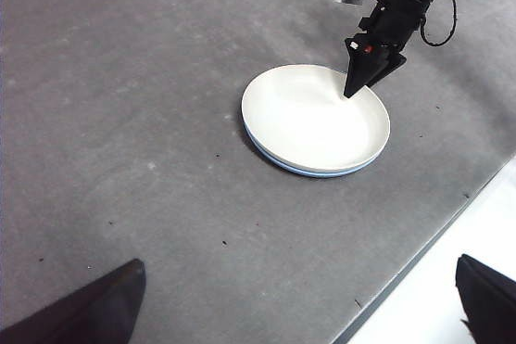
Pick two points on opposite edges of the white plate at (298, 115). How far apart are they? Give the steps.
Physical size: about 19.9 cm
Opposite edges: (244, 118), (388, 118)
Size in pixels = 388 - 244 = 144 px
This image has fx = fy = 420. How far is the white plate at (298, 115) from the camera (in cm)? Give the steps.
Distance = focal length * physical size / size in pixels = 420 * 19.9 / 144 = 58.0 cm
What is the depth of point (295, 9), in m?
0.747
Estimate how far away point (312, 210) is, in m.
0.508
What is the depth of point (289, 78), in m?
0.612
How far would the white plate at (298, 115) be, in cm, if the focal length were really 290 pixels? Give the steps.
Distance = focal length * physical size / size in pixels = 290 * 19.9 / 144 = 40.1 cm
